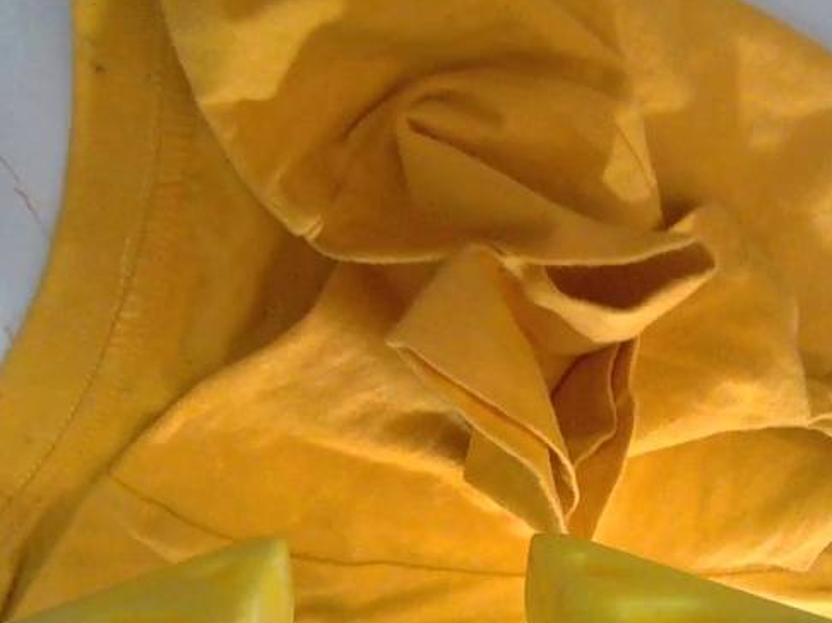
How far must I push the gripper forward so the fingertips line up with the cloth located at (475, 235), in cm? 6.0
How far sideways must you move the gripper to be aligned with the cloth, in cm? Count right as positive. +1.3
